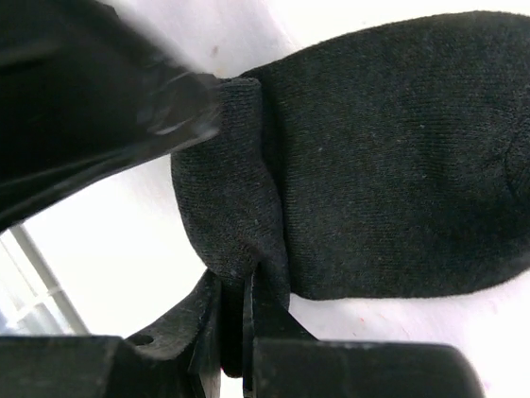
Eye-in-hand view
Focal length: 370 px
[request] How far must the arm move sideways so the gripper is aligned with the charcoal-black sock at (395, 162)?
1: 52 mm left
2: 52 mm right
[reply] 2: 52 mm right
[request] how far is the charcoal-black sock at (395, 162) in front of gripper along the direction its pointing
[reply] 11 mm
